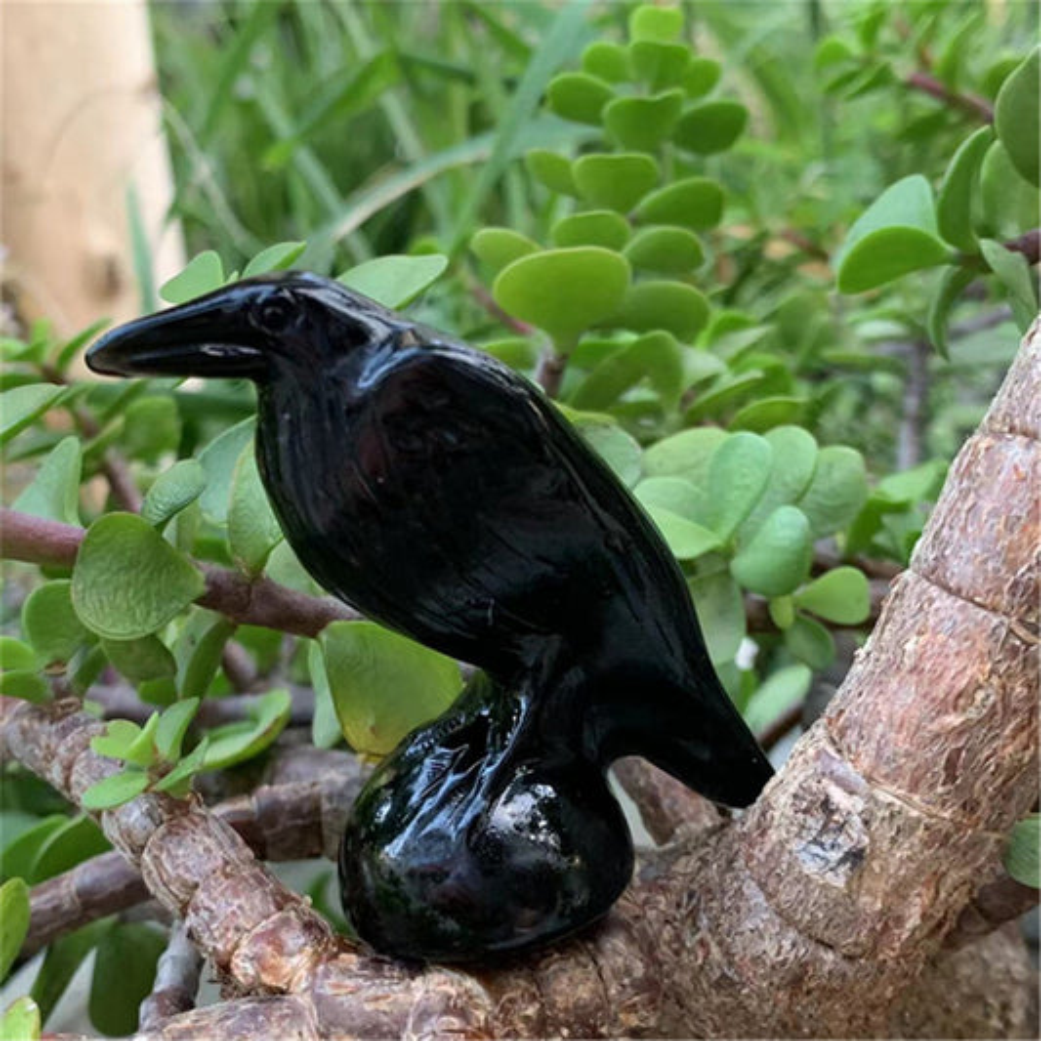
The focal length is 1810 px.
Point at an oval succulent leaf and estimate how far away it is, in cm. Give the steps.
Location: (563, 290)
Endpoints: (495, 297), (627, 280)
Span in pixels = √((627 − 495)² + (297 − 280)²) = 133 px
Actual span ≈ 1.3 cm
Distance from the camera = focal length × actual span ÷ span in pixels = 1810 × 1.3 ÷ 133 = 17.7 cm
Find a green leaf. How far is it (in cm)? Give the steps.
Location: (383, 684)
Endpoints: (319, 637), (432, 717)
Span in pixels = √((432 − 319)² + (717 − 637)²) = 138 px
Actual span ≈ 1.2 cm
Distance from the camera = focal length × actual span ÷ span in pixels = 1810 × 1.2 ÷ 138 = 15.7 cm
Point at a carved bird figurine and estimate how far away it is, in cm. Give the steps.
Location: (475, 590)
Endpoints: (293, 274), (616, 895)
Span in pixels = √((616 − 293)² + (895 − 274)²) = 700 px
Actual span ≈ 5.4 cm
Distance from the camera = focal length × actual span ÷ span in pixels = 1810 × 5.4 ÷ 700 = 14.0 cm
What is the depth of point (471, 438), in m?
0.14
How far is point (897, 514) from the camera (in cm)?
19.4
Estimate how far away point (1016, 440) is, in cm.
13.6
